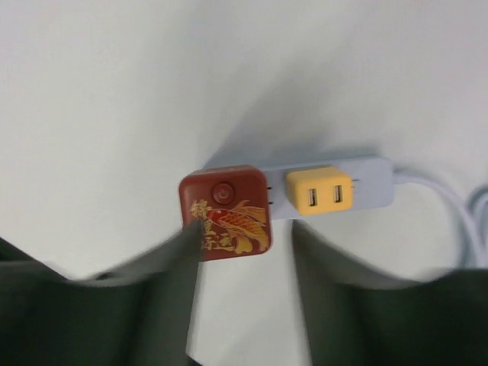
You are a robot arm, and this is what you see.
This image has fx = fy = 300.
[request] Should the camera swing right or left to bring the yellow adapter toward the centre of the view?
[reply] Right
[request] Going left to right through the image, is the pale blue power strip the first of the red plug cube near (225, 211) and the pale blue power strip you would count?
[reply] No
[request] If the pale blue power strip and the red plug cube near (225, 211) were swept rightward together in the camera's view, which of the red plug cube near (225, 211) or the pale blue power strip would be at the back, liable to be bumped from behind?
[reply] The red plug cube
